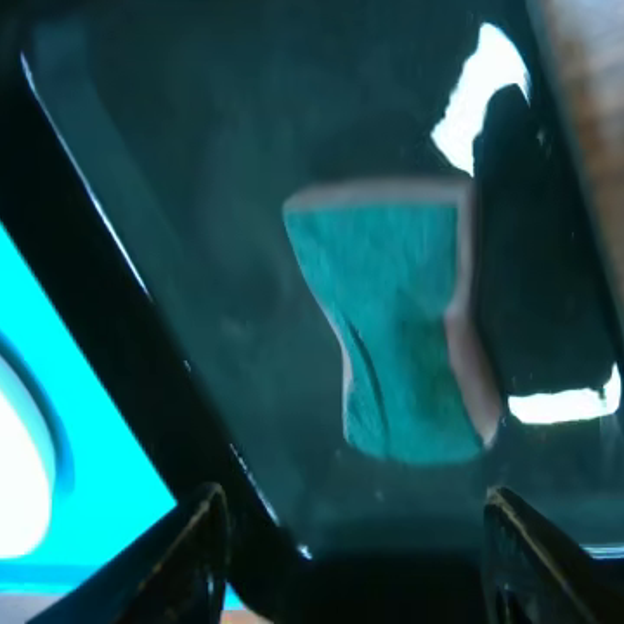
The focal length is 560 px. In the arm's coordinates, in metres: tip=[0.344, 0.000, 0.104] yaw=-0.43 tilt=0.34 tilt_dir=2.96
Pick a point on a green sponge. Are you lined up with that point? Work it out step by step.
Green sponge: at (375, 245)
Where the gripper would land: (451, 283)
Offset right in the image ~ -0.024 m
Offset up in the image ~ 0.009 m
Image right, in the arm's axes = (cos(yaw), sin(yaw)) = (cos(-0.43), sin(-0.43)) = (0.909, -0.417)
Image up, in the arm's axes = (-sin(yaw), cos(yaw)) = (0.417, 0.909)
Move = offset right * image right + offset up * image up = -0.024 * (0.909, -0.417) + 0.009 * (0.417, 0.909) = (-0.018, 0.018) m
Target = tip + move = (0.344, 0.000) + (-0.018, 0.018) = (0.326, 0.018) m
Distance to move = sqrt((-0.018)**2 + 0.018**2) = 0.025 m
Lined up (within 0.02 m)? 0.025 >= 0.02, so no
